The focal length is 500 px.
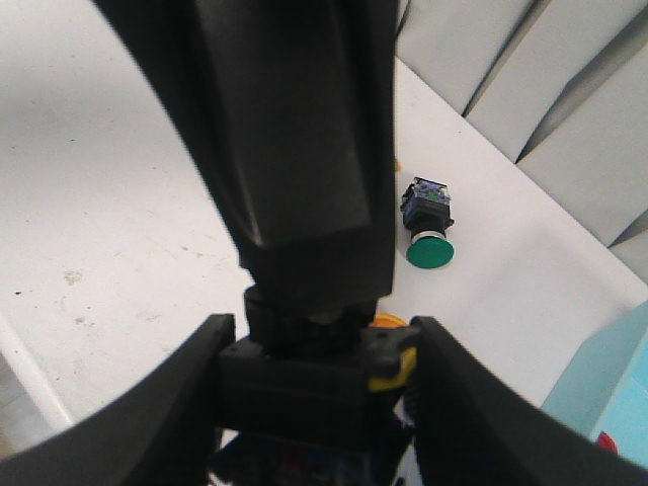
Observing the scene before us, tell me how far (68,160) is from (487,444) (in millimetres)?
383

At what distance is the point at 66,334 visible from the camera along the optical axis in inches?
12.30

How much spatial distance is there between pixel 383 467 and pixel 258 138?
4.8 centimetres

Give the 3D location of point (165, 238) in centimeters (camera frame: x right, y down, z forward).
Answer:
(-11.5, 0.5, 37.0)

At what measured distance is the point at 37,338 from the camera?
30.6cm

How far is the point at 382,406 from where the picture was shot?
0.076m

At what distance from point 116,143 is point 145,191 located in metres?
0.052

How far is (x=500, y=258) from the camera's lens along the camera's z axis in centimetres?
47.0

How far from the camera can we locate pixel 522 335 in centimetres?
42.9

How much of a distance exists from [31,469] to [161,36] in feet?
0.197

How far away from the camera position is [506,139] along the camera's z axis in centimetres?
54.2

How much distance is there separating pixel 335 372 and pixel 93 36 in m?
0.472

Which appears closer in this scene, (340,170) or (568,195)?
(340,170)

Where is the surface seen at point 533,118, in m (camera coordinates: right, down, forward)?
(0.212, -0.112, 0.502)

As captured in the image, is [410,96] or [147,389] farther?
[410,96]

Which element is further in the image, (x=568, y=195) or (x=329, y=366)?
(x=568, y=195)

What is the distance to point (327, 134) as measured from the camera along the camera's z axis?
0.251 feet

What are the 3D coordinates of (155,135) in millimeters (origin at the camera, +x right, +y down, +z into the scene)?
(-138, -80, 419)

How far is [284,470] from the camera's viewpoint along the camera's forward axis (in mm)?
68

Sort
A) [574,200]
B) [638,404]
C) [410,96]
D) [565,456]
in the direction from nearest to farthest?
[565,456] < [638,404] < [574,200] < [410,96]

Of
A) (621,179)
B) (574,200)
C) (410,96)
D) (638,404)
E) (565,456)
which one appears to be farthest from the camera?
(410,96)

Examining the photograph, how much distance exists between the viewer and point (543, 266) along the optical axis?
48.0 centimetres

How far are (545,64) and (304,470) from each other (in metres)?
0.467
